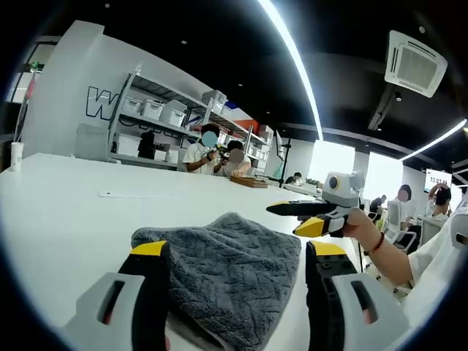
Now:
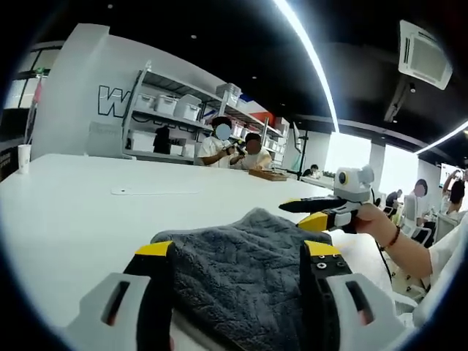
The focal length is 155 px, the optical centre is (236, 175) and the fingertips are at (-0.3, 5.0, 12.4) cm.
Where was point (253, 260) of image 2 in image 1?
[219, 256]
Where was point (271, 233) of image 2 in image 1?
[241, 235]
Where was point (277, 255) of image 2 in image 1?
[241, 253]
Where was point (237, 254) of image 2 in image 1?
[206, 250]
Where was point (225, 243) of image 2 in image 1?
[196, 240]
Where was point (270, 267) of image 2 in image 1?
[234, 262]
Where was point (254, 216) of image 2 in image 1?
[226, 219]
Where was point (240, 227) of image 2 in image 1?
[212, 228]
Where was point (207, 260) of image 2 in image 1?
[179, 253]
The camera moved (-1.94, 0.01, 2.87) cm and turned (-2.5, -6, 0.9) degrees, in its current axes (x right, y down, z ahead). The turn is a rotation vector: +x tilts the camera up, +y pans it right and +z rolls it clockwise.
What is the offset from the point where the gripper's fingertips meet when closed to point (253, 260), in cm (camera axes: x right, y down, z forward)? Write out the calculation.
Match in image 1: (219, 256)
Lens distortion: too large to triangulate
Depth: about 14.9 cm
Right of the camera: about 1.8 cm
Down from the camera: about 9.2 cm
From the fingertips = (right, down, depth) - fingertips = (1.8, 9.2, 14.9) - (-0.3, 5.0, 12.4) = (2.1, 4.2, 2.5) cm
Between the fingers? no
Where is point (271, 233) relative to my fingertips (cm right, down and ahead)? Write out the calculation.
Match in image 1: (241, 235)
Lens distortion: too large to triangulate
Depth: about 22.5 cm
Right of the camera: about 5.4 cm
Down from the camera: about 9.0 cm
From the fingertips = (right, down, depth) - fingertips = (5.4, 9.0, 22.5) - (-0.3, 5.0, 12.4) = (5.7, 4.0, 10.1) cm
Between the fingers? no
